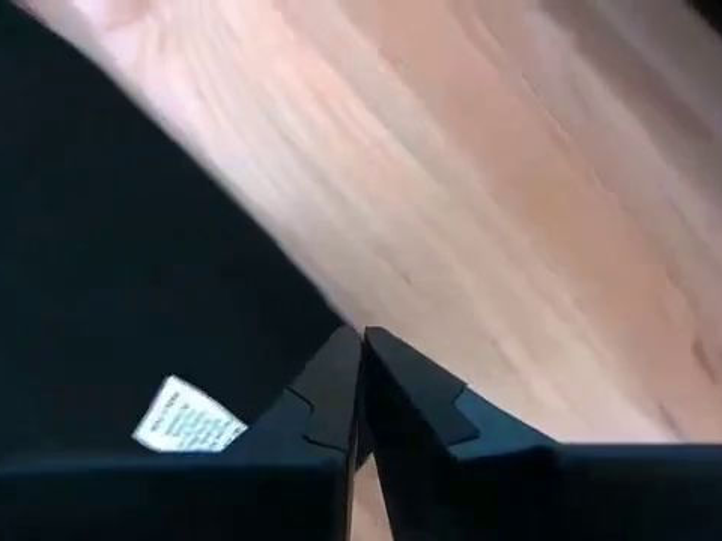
* **3D dist the spot at pixel (358,487) to the spot at pixel (273,146) (inches):** 3.7
* **d(the spot at pixel (629,253), the spot at pixel (402,98)) (inches):** 2.4
* **real distance the spot at pixel (627,92) to the spot at pixel (599,350) (inches):** 2.2
* **lens-to-spot at pixel (358,487) distance (inches):** 5.3
* **the spot at pixel (629,253) depth (from camera) (inches):** 4.4
